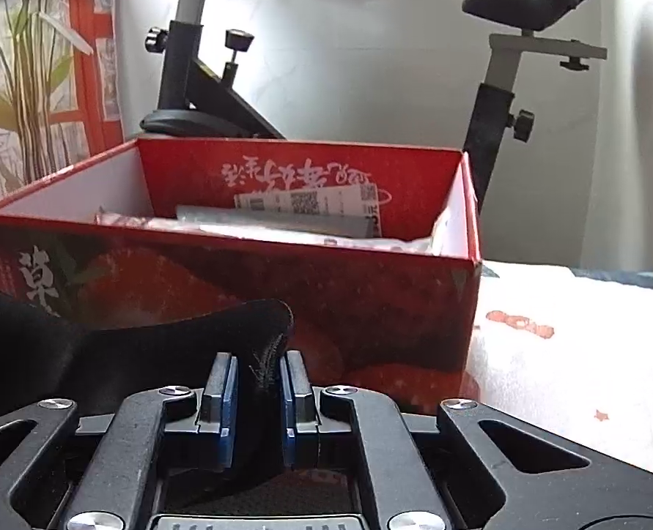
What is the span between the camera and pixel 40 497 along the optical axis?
6.6 cm

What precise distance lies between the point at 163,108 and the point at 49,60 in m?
0.32

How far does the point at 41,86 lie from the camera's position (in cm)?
70.8

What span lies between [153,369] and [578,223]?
46.97 inches

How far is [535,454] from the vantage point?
80 millimetres

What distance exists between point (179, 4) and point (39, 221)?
0.80 m

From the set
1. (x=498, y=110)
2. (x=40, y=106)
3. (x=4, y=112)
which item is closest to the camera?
(x=4, y=112)

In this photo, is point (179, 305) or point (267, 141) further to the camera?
point (267, 141)

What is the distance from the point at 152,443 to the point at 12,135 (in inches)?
29.95

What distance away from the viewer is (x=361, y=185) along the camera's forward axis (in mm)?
458

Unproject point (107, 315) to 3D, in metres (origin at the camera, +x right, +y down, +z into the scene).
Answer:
(-0.123, 0.030, 0.291)

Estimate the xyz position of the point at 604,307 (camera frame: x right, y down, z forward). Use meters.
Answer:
(0.250, 0.040, 0.447)

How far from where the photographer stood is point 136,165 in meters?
0.49

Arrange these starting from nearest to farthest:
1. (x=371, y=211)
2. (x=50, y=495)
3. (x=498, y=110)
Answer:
1. (x=50, y=495)
2. (x=371, y=211)
3. (x=498, y=110)

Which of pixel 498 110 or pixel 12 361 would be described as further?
pixel 498 110

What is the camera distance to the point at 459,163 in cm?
43.4

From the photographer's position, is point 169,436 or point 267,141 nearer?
point 169,436

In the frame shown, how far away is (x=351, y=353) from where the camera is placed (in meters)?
0.26

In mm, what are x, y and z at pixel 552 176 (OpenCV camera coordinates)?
(505, -188, 1135)

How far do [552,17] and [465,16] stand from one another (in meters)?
0.38

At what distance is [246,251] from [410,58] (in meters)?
1.00

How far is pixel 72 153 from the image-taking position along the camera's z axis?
0.80 meters

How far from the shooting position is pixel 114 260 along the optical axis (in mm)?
275
